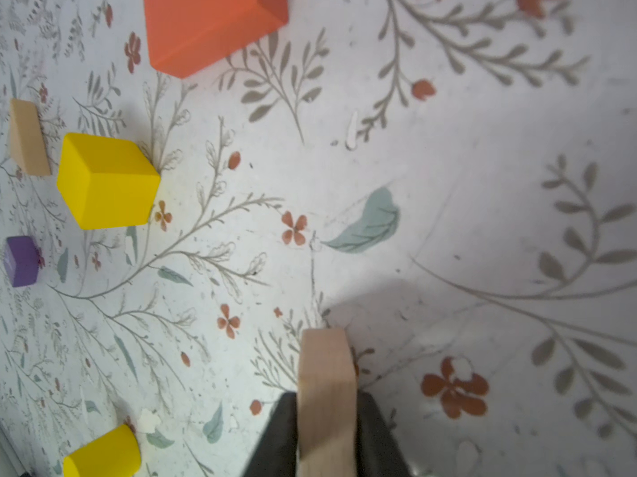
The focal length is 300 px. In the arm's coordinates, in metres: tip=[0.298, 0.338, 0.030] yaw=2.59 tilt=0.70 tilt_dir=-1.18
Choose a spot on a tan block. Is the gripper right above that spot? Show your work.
Tan block: pixel (326, 396)
Where the gripper would land: (341, 392)
Gap right in the image ≈ 0.012 m (as if seen from straight overhead; perspective puts the point's pixel left of the landing spot)
Gap up in the image ≈ 0.017 m
Image right, in the arm's axes = (cos(yaw), sin(yaw)) = (cos(2.59), sin(2.59)) = (-0.852, 0.524)
Image up, in the arm's axes = (-sin(yaw), cos(yaw)) = (-0.524, -0.852)
Move = gap right × image right + gap up × image up = 0.012 × (-0.852, 0.524) + 0.017 × (-0.524, -0.852) = (-0.019, -0.008) m
Goal = tip + move = (0.298, 0.338) + (-0.019, -0.008) = (0.279, 0.330) m
Length of the move = √((-0.019)² + (-0.008)²) = 0.021 m
Lined up (within 0.02 m)? 0.021 ≥ 0.02, so no
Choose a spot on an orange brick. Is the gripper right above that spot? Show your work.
Orange brick: pixel (211, 20)
Where the gripper would land: (341, 392)
Gap right in the image ≈ -0.039 m
Gap up in the image ≈ 0.118 m
Image right, in the arm's axes = (cos(yaw), sin(yaw)) = (cos(2.59), sin(2.59)) = (-0.852, 0.524)
Image up, in the arm's axes = (-sin(yaw), cos(yaw)) = (-0.524, -0.852)
Move = gap right × image right + gap up × image up = -0.039 × (-0.852, 0.524) + 0.118 × (-0.524, -0.852) = (-0.029, -0.121) m
Goal = tip + move = (0.298, 0.338) + (-0.029, -0.121) = (0.269, 0.217) m
Length of the move = √((-0.029)² + (-0.121)²) = 0.124 m
Lined up (within 0.02 m)? 0.124 ≥ 0.02, so no
